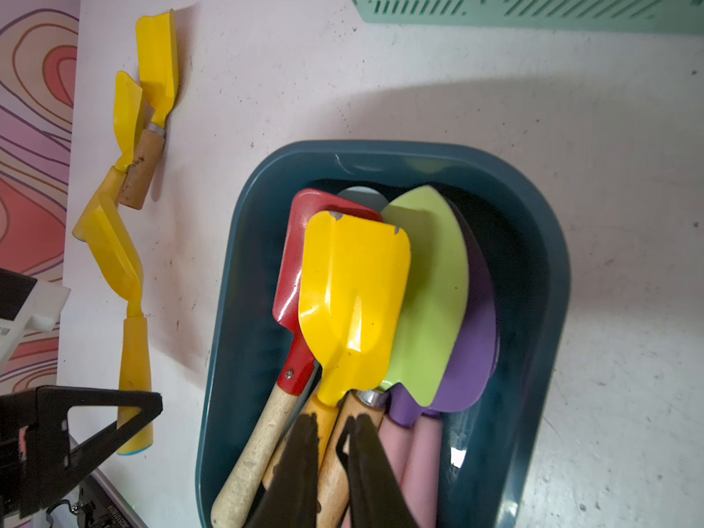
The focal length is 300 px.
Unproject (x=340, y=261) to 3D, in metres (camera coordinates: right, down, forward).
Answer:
(-0.006, -0.001, 0.145)

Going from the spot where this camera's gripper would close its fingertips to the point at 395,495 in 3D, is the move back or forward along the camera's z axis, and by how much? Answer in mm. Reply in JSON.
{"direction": "back", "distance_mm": 32}

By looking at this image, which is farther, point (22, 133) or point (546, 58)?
point (22, 133)

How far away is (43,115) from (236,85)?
45.7 cm

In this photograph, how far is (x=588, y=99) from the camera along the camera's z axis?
150 mm

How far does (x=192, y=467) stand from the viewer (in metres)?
0.30

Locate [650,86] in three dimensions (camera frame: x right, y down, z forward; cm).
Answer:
(13.5, -7.5, 14.0)

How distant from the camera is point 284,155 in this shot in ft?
0.51

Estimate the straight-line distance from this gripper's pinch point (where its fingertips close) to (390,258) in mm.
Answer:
72

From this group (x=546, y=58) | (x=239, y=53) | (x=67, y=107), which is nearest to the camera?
(x=546, y=58)

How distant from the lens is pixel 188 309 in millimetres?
303

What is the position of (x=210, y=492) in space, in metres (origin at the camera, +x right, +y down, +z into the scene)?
(-0.096, 0.145, 0.196)

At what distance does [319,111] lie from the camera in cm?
22.5

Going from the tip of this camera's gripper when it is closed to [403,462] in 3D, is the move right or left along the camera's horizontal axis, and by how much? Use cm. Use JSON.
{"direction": "right", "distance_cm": 3.1}

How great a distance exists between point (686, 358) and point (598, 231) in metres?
0.06

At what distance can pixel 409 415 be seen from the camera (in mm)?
162

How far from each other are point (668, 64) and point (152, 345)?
0.46 metres

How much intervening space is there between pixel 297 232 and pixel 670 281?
0.18m

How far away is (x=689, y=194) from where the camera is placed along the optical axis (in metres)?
0.13

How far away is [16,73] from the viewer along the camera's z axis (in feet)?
1.43

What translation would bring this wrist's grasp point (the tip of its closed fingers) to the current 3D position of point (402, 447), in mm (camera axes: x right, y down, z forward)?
(31, 42, 66)

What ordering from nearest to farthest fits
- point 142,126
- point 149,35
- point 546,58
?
point 546,58
point 149,35
point 142,126

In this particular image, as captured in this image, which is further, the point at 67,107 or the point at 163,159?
the point at 67,107

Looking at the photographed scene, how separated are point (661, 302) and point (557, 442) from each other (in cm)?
7.8

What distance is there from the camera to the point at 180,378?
31.0 cm

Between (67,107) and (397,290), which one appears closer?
(397,290)

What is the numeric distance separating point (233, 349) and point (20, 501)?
150 millimetres
